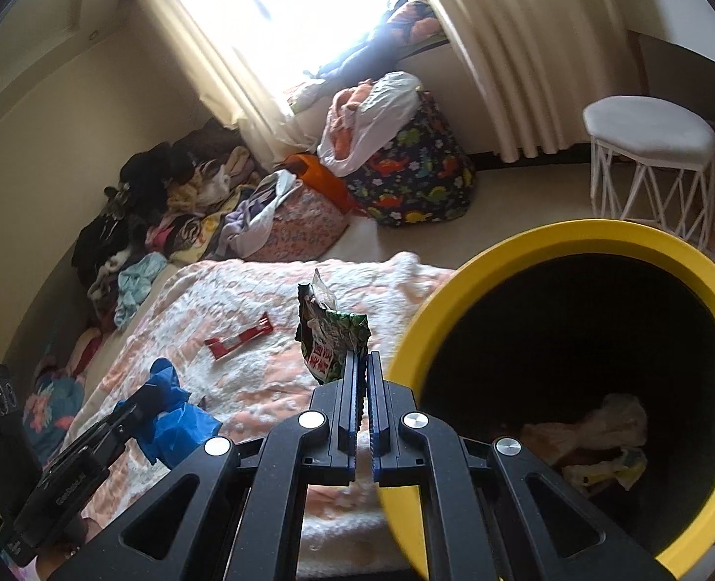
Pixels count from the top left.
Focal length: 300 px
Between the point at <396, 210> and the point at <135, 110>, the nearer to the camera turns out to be the point at <396, 210>.
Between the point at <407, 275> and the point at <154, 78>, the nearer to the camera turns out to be the point at <407, 275>.
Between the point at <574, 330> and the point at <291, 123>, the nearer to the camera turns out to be the point at <574, 330>.
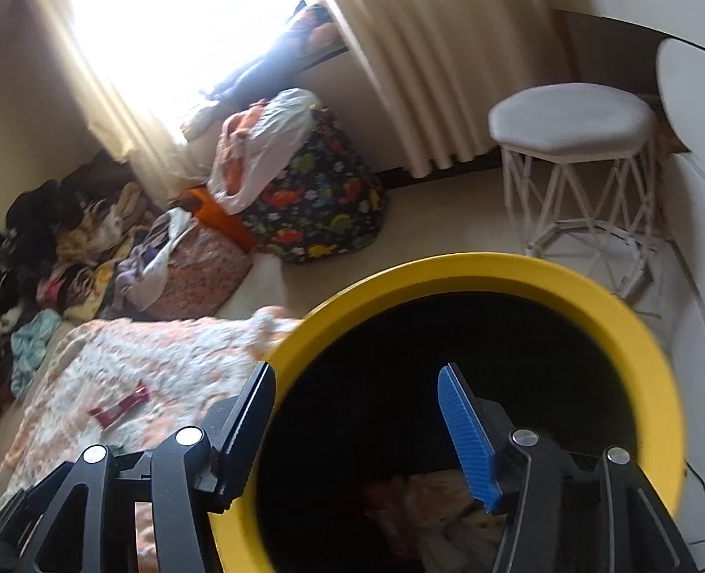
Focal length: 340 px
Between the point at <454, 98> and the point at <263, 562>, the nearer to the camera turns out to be the point at <263, 562>.
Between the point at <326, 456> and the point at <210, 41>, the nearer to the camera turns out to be the point at <326, 456>.
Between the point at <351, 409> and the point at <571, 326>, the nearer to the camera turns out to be the point at <571, 326>.
